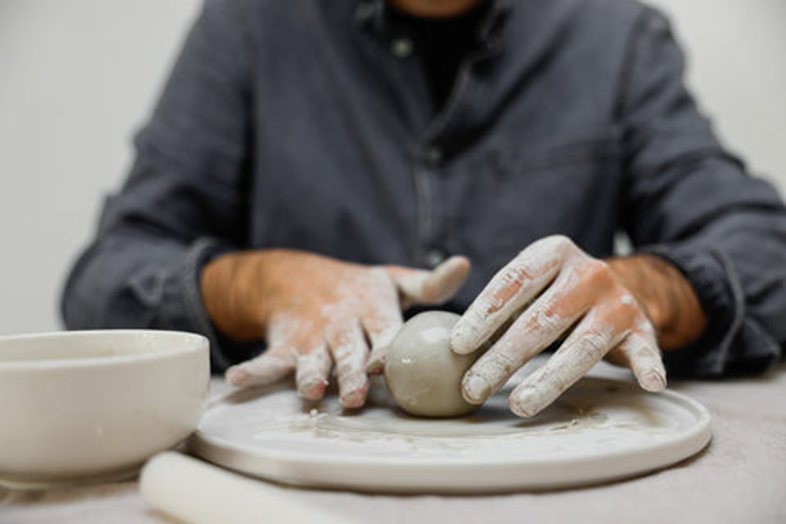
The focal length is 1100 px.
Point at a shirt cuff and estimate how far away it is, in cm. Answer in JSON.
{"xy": [722, 315], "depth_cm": 79.5}
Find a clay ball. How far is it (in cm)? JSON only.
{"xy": [428, 367], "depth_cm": 62.4}
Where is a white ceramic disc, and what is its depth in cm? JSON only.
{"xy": [452, 447], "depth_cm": 55.6}
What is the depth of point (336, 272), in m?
0.767
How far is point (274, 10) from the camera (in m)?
1.036
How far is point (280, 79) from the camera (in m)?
1.023
